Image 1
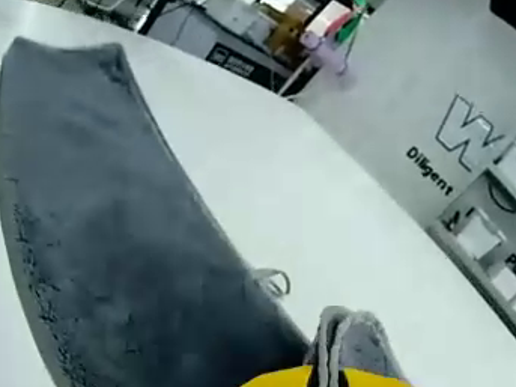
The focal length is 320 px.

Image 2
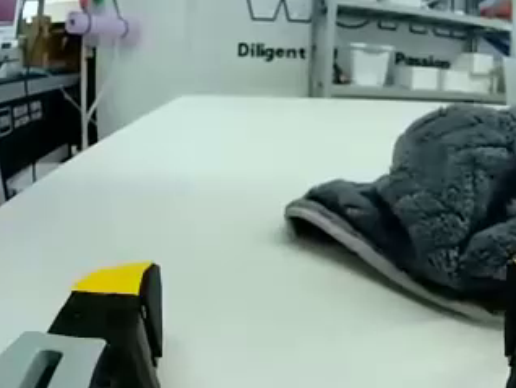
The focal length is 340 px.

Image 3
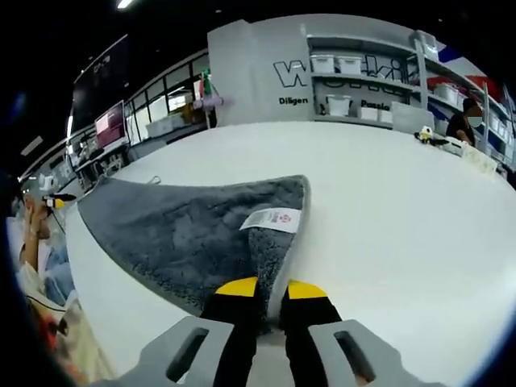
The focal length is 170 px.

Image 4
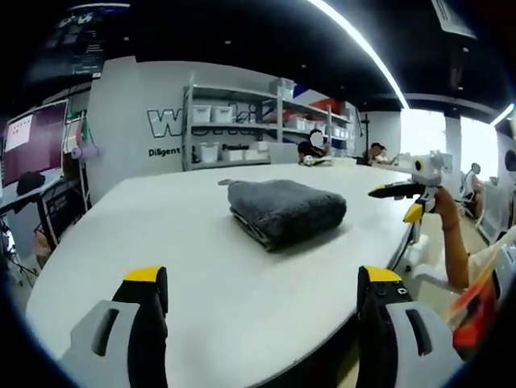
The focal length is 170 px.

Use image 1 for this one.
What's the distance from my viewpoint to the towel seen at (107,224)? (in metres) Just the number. 0.19
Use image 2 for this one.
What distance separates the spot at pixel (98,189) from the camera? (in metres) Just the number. 0.28
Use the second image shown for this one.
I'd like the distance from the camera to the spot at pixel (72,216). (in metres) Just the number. 0.23
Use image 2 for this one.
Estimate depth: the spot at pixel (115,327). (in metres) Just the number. 0.09
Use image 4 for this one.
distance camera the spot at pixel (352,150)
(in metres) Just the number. 4.43
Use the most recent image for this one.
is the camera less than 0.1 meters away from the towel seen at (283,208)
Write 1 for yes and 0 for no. 0
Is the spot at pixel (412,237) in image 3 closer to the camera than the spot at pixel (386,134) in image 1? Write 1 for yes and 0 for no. 1
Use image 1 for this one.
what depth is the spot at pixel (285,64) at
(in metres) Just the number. 2.74
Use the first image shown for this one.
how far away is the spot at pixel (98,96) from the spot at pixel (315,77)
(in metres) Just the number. 2.76
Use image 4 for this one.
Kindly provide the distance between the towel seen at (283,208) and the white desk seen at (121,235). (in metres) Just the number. 0.31
